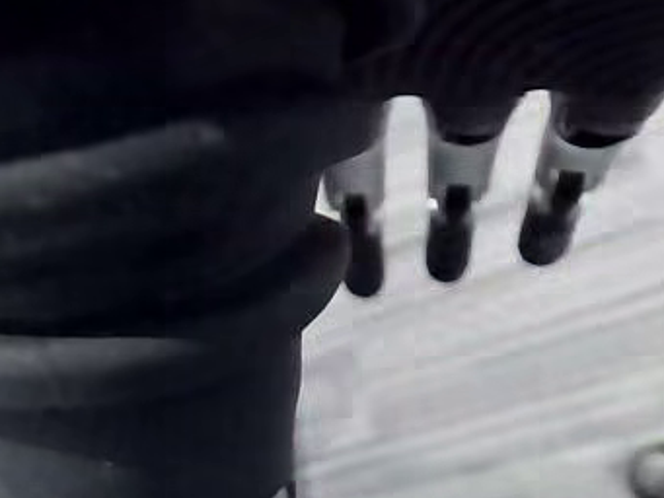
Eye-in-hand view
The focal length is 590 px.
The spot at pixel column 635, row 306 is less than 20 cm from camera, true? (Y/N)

N.

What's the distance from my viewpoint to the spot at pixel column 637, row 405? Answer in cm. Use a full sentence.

The spot at pixel column 637, row 405 is at a depth of 51.3 cm.

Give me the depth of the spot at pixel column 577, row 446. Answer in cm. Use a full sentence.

The distance from the camera to the spot at pixel column 577, row 446 is 52.4 cm.

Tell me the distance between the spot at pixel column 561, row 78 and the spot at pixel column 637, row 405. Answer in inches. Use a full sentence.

The vector from the spot at pixel column 561, row 78 to the spot at pixel column 637, row 405 has a length of 20.4 in.

